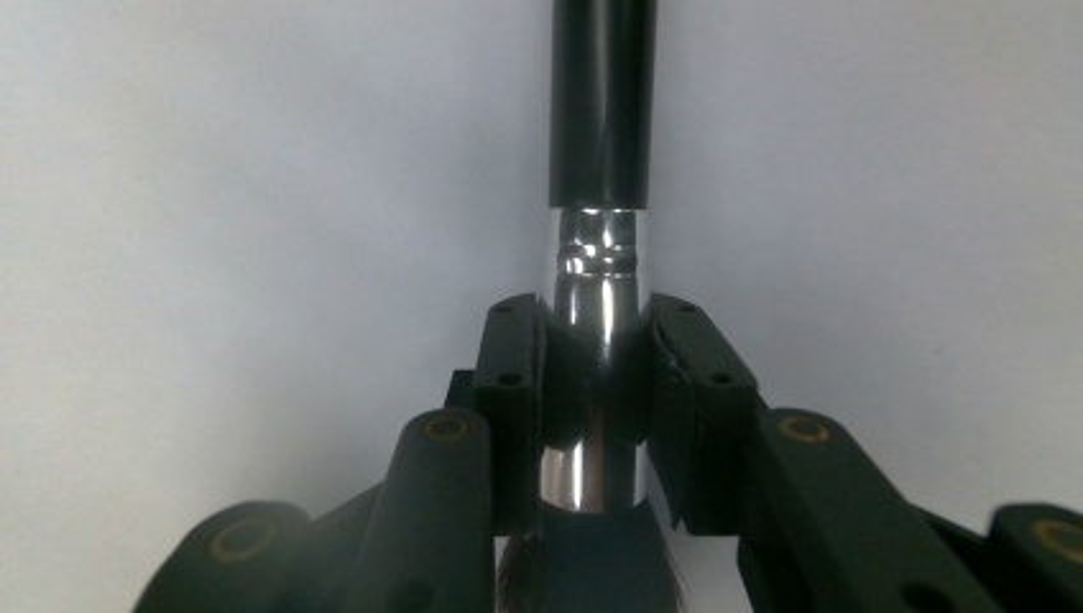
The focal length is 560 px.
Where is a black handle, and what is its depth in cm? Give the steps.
Location: (604, 29)
Opposite edges: (554, 102), (651, 106)
Apparent size = sqrt((651 - 554)^2 + (106 - 102)^2) = 97 px
Physical size ≈ 1.3 cm
Depth = focal length * physical size / apparent size = 560 * 1.3 / 97 = 7.5 cm
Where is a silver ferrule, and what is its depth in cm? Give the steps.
Location: (596, 379)
Opposite edges: (596, 210), (596, 512)
Apparent size = 512 - 210 = 302 px
Physical size ≈ 4.3 cm
Depth = focal length * physical size / apparent size = 560 * 4.3 / 302 = 8.0 cm
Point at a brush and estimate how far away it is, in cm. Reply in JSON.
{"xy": [588, 563], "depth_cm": 7.7}
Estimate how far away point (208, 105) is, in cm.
10.8
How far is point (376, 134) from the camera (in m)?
0.106
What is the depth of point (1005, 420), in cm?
10.9
